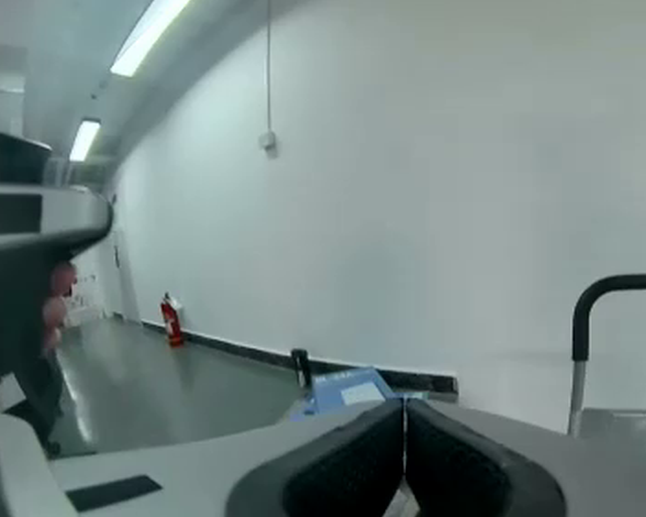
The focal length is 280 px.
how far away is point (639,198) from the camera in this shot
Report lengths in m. around 0.481 m
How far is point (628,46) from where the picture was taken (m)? around 0.412 m
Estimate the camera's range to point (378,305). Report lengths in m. around 1.141 m
